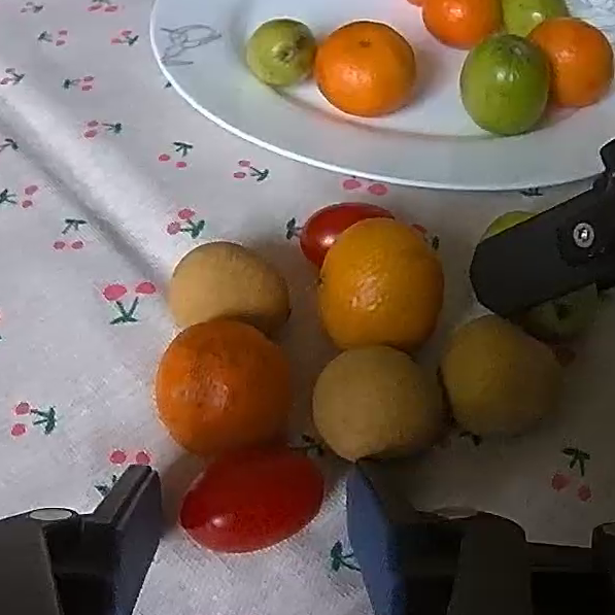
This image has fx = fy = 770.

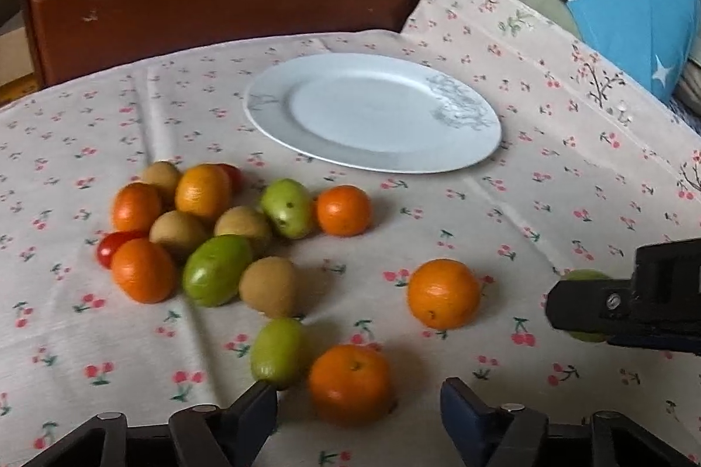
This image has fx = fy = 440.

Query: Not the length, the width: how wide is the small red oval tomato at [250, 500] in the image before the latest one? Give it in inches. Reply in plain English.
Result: I'd say 0.8 inches.
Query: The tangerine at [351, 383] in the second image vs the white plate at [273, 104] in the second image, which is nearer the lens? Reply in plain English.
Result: Going with the tangerine.
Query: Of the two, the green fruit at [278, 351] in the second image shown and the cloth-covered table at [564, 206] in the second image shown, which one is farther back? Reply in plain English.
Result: The cloth-covered table, I'd say.
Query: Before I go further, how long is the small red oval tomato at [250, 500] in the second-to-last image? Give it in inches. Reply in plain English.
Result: Estimated 1.2 inches.
